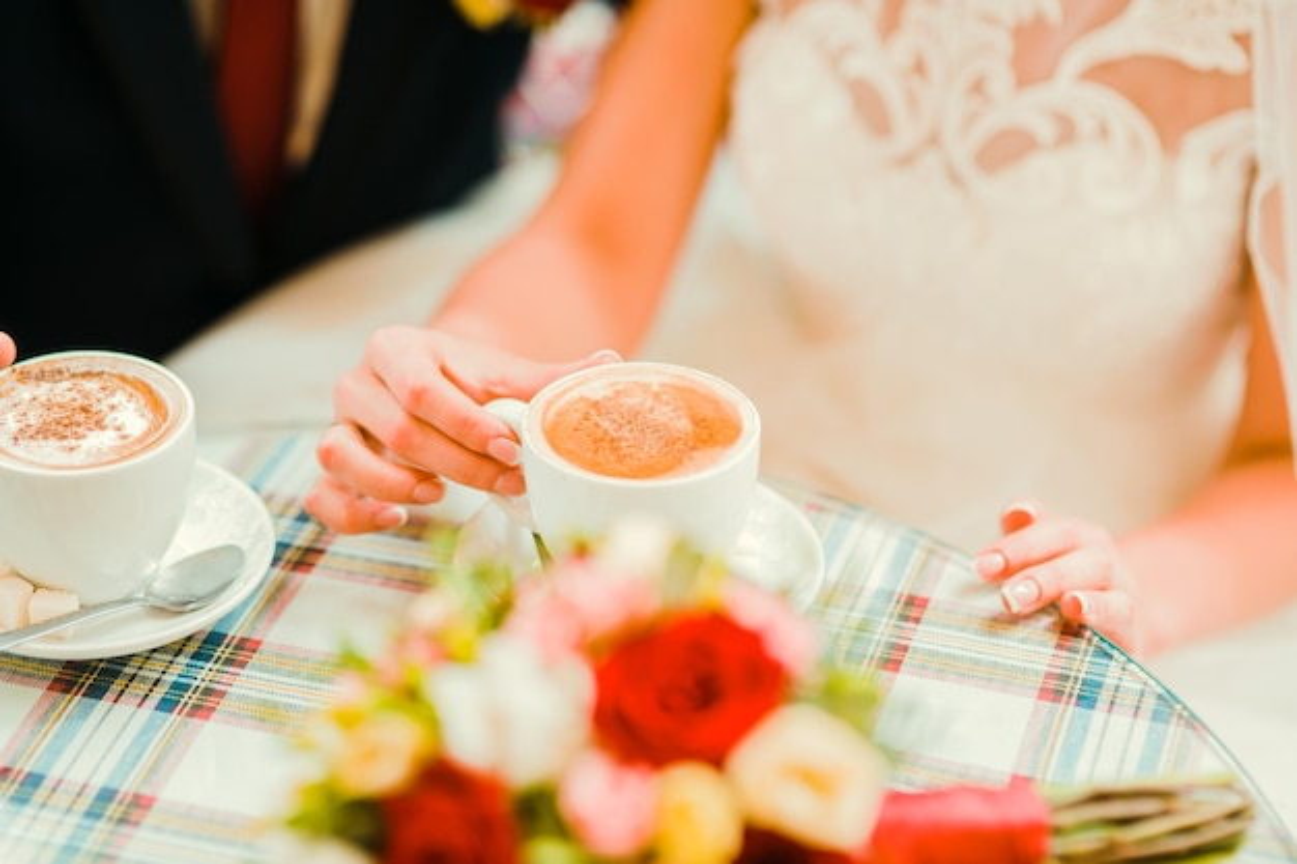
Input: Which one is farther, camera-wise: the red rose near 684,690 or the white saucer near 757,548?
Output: the white saucer
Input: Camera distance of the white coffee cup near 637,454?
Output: 922mm
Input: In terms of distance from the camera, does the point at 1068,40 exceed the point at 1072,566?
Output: yes
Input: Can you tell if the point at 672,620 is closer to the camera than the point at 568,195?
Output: yes
